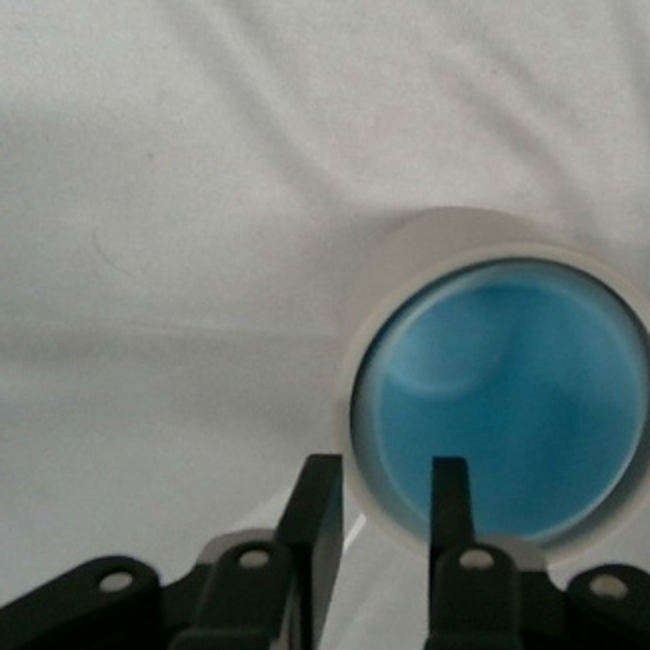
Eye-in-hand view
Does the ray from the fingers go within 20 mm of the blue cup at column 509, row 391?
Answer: no
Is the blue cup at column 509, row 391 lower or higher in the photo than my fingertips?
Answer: higher
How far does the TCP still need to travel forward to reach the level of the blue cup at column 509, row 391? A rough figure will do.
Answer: roughly 9 cm
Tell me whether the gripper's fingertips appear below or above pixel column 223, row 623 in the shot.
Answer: above
